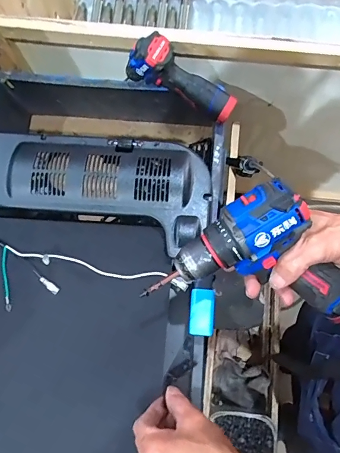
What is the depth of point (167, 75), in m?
0.669
